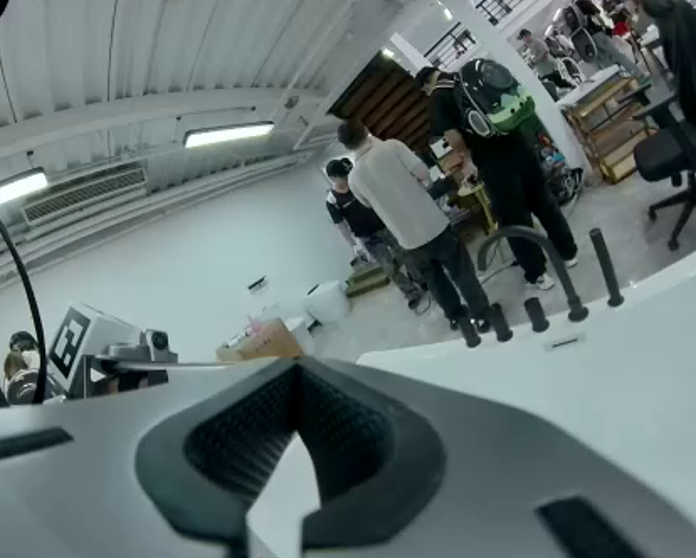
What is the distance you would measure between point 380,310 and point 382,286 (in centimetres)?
69.6

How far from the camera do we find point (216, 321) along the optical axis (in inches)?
101.34

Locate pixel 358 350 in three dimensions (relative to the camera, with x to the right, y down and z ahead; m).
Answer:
(0.105, 0.637, 2.300)

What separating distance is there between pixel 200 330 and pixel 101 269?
1.242 meters

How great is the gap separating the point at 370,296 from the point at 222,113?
2763mm

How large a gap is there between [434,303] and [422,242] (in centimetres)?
97.4

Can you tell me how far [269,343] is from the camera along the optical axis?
2212 millimetres

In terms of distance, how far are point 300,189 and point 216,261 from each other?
6.019 feet

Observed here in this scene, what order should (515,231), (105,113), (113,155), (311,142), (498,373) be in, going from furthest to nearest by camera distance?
1. (311,142)
2. (113,155)
3. (105,113)
4. (498,373)
5. (515,231)

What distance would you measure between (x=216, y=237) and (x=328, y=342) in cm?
180.9

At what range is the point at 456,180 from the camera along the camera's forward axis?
2266mm

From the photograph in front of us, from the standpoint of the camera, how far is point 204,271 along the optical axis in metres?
2.596

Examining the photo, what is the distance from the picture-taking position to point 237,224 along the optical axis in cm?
298.6

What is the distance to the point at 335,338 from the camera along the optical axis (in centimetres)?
282.0

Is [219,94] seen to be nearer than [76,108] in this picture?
No

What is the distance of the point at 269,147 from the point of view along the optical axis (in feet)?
10.531

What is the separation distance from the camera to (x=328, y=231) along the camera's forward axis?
155.69 inches

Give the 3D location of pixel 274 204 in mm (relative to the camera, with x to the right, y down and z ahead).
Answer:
(-1038, -1069, 3423)

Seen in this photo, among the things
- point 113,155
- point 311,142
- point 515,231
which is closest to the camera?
point 515,231

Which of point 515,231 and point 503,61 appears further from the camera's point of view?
point 503,61

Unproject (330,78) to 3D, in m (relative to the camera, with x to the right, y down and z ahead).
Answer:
(-0.121, -2.439, 2.523)

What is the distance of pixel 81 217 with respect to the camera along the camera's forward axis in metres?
1.411

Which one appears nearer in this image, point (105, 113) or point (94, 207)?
point (105, 113)
